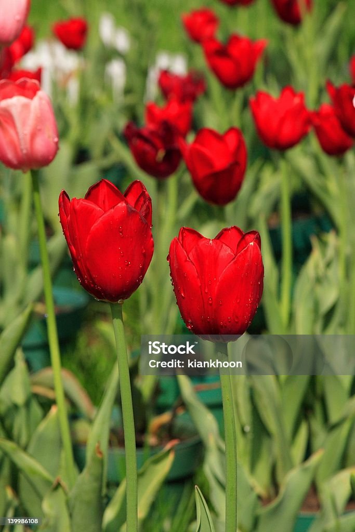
The estimated depth of the tulip leaf at (209, 445) from the camera is 38in.
From the camera's viewpoint, the closer of the green stem at (52, 332) and the tulip bloom at (109, 238) is the tulip bloom.
The depth of the tulip petal at (118, 251) is 27in.
